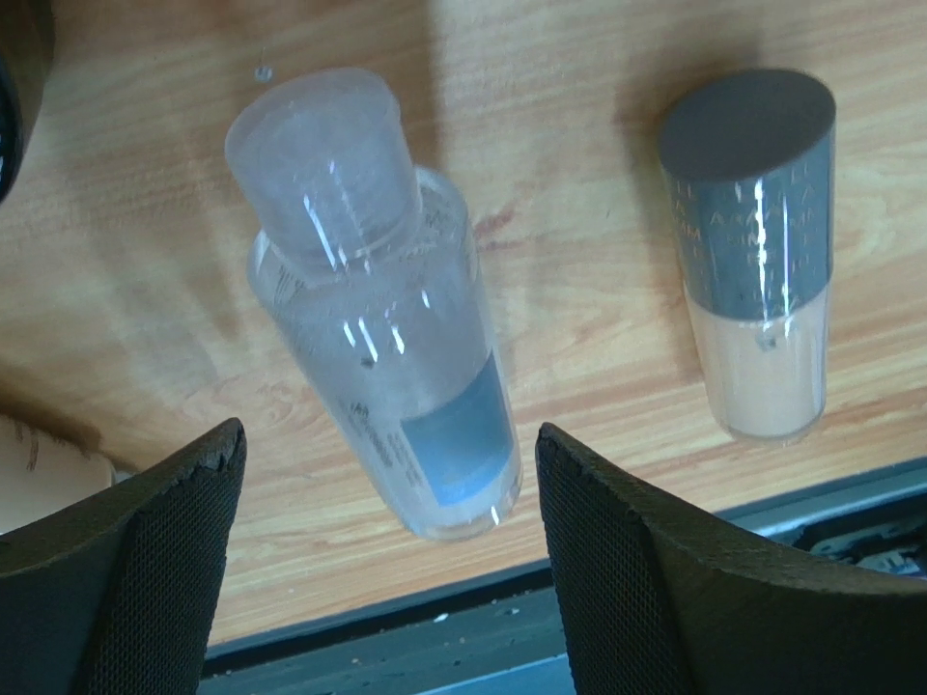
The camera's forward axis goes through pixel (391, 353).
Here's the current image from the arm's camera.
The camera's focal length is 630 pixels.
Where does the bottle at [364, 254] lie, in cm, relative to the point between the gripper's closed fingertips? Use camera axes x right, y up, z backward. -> [-0.4, 3.5, 4.7]
